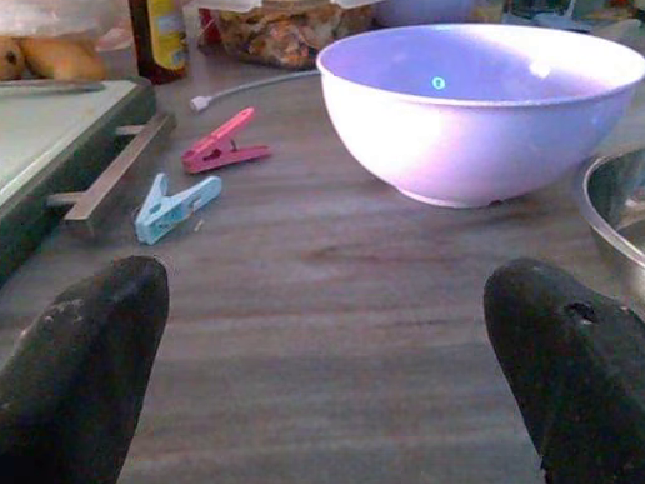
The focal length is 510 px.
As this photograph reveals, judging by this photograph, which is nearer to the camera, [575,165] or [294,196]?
[575,165]

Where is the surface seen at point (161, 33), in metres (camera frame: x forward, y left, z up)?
(0.420, 0.133, 0.173)

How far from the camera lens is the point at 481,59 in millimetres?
286

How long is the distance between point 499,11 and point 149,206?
0.418 metres

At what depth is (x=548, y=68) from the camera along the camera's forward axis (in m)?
0.265

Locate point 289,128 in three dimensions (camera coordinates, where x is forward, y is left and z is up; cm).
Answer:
(33.4, 2.2, 7.4)

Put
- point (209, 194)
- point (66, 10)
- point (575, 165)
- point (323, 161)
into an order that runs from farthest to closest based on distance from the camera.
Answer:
point (66, 10)
point (323, 161)
point (209, 194)
point (575, 165)

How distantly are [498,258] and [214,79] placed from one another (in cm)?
32.3

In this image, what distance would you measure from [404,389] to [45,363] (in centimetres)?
11.3

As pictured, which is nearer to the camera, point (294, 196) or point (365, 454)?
point (365, 454)

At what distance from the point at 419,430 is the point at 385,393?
1.5 cm

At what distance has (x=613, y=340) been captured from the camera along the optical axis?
0.068m

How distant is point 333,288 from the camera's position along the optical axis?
7.57 inches

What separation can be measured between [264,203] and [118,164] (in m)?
0.078

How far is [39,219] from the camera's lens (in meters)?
0.221

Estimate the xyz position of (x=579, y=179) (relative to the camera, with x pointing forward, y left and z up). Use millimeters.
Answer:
(195, -96, 23)

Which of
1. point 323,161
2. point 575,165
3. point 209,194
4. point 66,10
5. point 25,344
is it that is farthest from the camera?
point 66,10

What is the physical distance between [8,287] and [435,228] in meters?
0.178

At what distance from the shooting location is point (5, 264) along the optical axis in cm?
19.8

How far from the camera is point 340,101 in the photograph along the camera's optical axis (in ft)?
0.687

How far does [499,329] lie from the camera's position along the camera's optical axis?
0.309 feet

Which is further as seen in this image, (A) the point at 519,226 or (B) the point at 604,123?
(A) the point at 519,226

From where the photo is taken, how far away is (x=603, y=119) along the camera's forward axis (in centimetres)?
19.3
